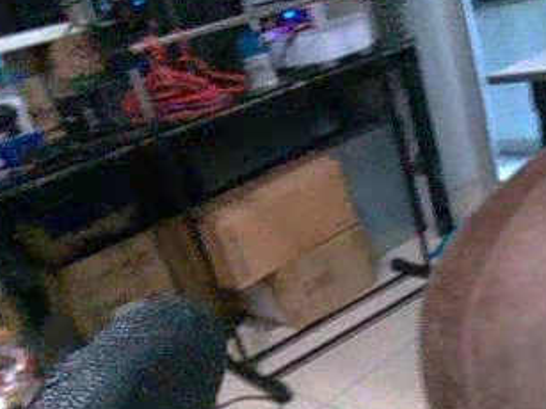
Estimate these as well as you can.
Tell me how far it is between the point at 456,296 and the point at 523,392. Report lengths in centimeters. Reply in plain English.
My estimate is 12.1 centimetres.
Tell me how far it is between the point at 486,269 and the point at 56,386. Report lengths in centimeters. Reply in plain English.
My estimate is 70.3 centimetres.
Tell me how far it is between the point at 463,312 and the point at 482,376. Report lengths in centimeters. Reply in plain English.
My estimate is 6.9 centimetres.
Let me know the depth of the point at 56,386. Report lengths in centimeters. Reply in plain English.
Close to 7.3 centimetres.
Give me the range from the camera to the point at 523,392. Report lengths in centimeters. Reply in plain English.
Somewhere near 70.0 centimetres.
From the camera, how far is the point at 486,269, in centimeters? Reply in plain English.
Depth: 73.2 centimetres.
Give me the range from the camera to the point at 456,296. Report lengths in centimeters. Reply in plain English.
73.6 centimetres, roughly.
Please tell me the depth of the point at 463,312 as seen from the camera. Report lengths in centimeters. Reply in plain English.
Somewhere near 72.2 centimetres.
